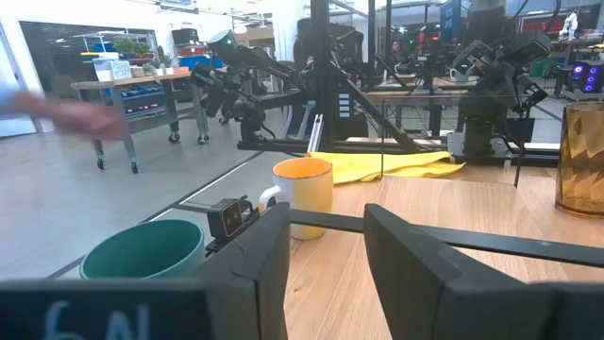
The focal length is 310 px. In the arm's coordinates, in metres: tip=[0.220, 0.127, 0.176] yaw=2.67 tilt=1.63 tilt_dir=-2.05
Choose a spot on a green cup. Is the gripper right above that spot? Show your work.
Green cup: pixel (154, 250)
Going straight down, the gripper lands: below the image
Offset right in the image ~ -0.152 m
Offset up in the image ~ 0.141 m
Image right, in the arm's axes = (cos(yaw), sin(yaw)) = (cos(2.67), sin(2.67)) = (-0.891, 0.454)
Image up, in the arm's axes = (-sin(yaw), cos(yaw)) = (-0.454, -0.891)
Move = offset right * image right + offset up * image up = -0.152 * (-0.891, 0.454) + 0.141 * (-0.454, -0.891) = (0.071, -0.195) m
New position = tip + move = (0.220, 0.127) + (0.071, -0.195) = (0.291, -0.068) m
Length of the move = sqrt(0.071**2 + (-0.195)**2) = 0.208 m
Lined up (within 0.02 m)? 0.208 >= 0.02, so no
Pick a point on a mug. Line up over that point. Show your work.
Mug: pixel (313, 180)
Going straight down, the gripper lands: below the image
Offset right in the image ~ -0.004 m
Offset up in the image ~ 0.289 m
Image right, in the arm's axes = (cos(yaw), sin(yaw)) = (cos(2.67), sin(2.67)) = (-0.891, 0.454)
Image up, in the arm's axes = (-sin(yaw), cos(yaw)) = (-0.454, -0.891)
Move = offset right * image right + offset up * image up = -0.004 * (-0.891, 0.454) + 0.289 * (-0.454, -0.891) = (-0.128, -0.259) m
New position = tip + move = (0.220, 0.127) + (-0.128, -0.259) = (0.092, -0.132) m
Length of the move = sqrt((-0.128)**2 + (-0.259)**2) = 0.289 m
Lined up already (within 0.02 m)? 0.289 >= 0.02, so no
